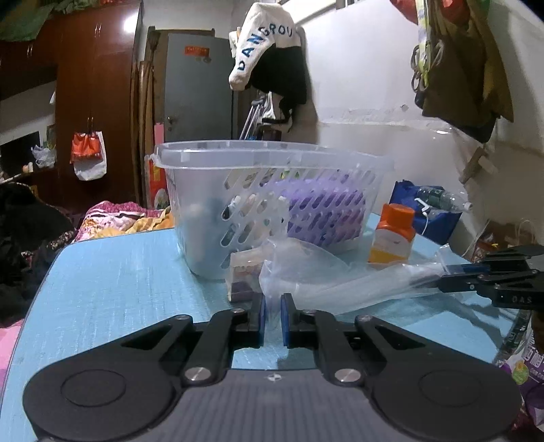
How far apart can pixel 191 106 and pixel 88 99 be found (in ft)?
3.526

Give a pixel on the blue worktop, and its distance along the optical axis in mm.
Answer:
[112,282], 231 mm

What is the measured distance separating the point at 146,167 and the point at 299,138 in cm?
157.7

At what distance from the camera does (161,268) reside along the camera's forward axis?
26.6 cm

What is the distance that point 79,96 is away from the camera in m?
1.456

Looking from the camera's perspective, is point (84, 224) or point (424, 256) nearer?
point (424, 256)

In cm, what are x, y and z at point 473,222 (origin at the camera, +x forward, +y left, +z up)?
(61.7, -63.9, 6.1)

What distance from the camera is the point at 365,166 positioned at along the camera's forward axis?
26.3cm

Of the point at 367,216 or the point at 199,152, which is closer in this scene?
the point at 199,152

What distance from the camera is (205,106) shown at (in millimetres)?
2310

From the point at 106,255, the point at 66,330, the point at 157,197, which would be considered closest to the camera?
the point at 66,330

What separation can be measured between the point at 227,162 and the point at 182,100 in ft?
8.386

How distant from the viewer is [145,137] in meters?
2.145

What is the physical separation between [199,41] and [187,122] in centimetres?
93.8

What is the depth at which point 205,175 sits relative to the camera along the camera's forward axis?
7.53 inches

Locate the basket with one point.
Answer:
(265, 160)

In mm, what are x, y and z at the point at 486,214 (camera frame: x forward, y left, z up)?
(571, -659, 83)

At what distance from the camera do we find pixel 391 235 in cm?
26.9

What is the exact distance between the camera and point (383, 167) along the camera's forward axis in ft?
0.934
